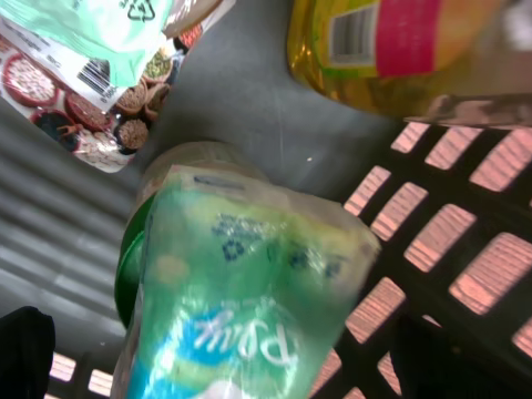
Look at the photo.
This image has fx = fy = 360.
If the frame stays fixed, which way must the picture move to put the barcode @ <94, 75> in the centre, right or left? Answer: Right
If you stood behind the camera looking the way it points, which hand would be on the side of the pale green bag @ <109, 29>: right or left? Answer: Left
